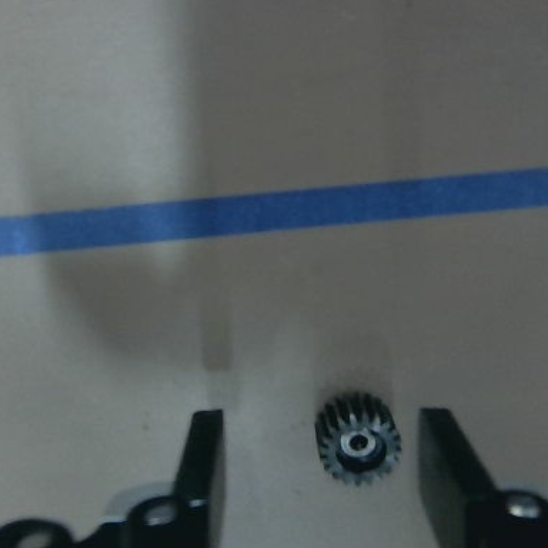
| claw tip to the bearing gear distance | 0.7 inches |
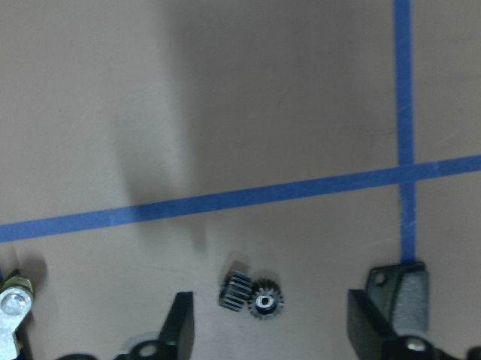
| claw tip to the bearing gear @ <266, 301> distance | 1.9 inches |
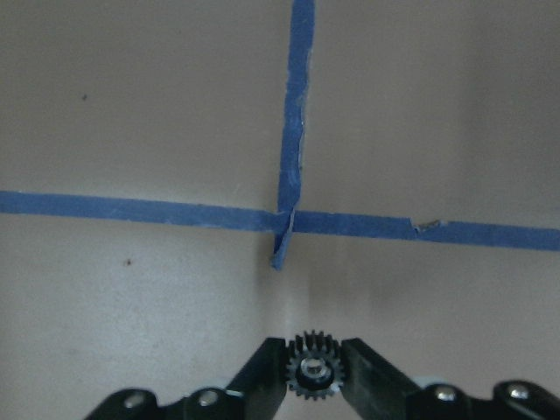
| claw tip to the bearing gear distance | 0.9 inches |
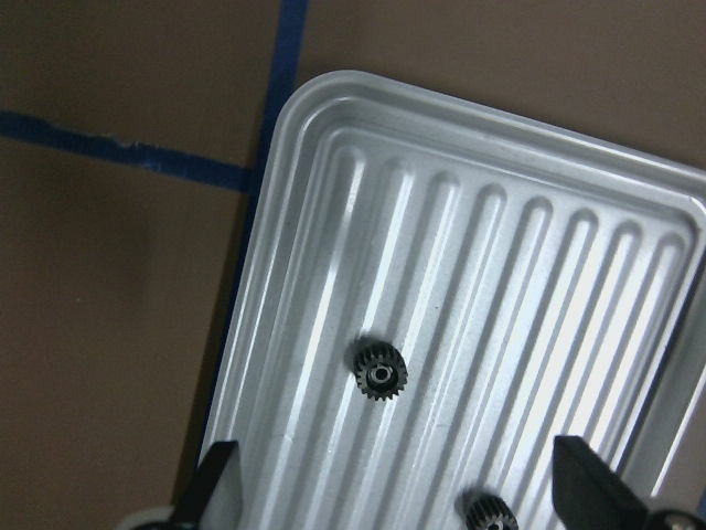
| claw tip to the bearing gear @ <381, 369> distance | 2.0 inches |
